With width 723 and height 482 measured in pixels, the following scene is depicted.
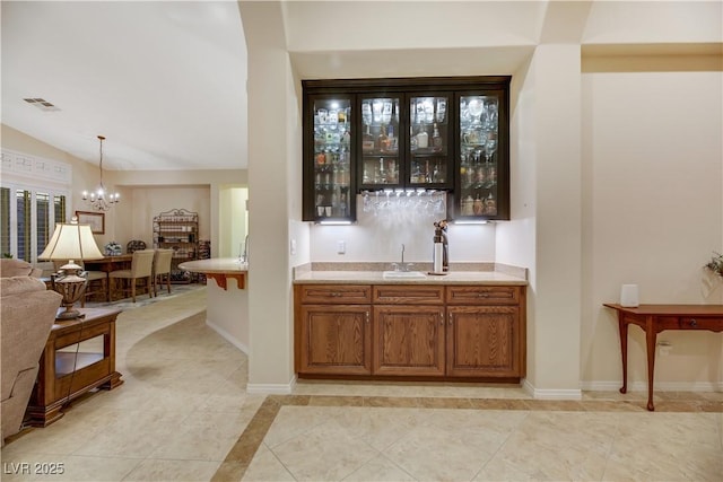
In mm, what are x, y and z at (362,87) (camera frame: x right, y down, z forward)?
(5, -1398, 3080)

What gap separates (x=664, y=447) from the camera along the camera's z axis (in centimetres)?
202

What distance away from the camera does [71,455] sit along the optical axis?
1.92 m

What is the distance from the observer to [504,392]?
2.73m

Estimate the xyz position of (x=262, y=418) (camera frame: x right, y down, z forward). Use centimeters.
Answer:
(-68, 122, 234)

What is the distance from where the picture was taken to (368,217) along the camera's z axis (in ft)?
11.3

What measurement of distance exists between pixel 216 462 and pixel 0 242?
23.3 ft

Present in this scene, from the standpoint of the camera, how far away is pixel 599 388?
9.00ft

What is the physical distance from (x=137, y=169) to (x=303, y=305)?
7.74 metres

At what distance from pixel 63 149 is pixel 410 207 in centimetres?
799

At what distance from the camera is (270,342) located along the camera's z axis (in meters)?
2.71

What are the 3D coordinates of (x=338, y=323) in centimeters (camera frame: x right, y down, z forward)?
(-19, 69, 284)

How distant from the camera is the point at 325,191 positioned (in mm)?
3232

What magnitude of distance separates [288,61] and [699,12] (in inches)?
123

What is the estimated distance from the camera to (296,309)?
9.29ft

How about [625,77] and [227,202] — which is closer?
[625,77]

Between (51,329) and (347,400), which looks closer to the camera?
(51,329)

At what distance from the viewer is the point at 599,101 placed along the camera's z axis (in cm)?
276

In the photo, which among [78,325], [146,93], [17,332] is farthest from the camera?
[146,93]

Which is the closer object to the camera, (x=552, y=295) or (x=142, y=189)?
(x=552, y=295)

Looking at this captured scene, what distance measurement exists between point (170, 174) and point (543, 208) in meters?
8.45

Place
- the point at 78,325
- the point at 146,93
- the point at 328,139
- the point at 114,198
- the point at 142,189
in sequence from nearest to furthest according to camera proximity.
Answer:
the point at 78,325, the point at 328,139, the point at 146,93, the point at 114,198, the point at 142,189

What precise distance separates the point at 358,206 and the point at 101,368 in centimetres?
255
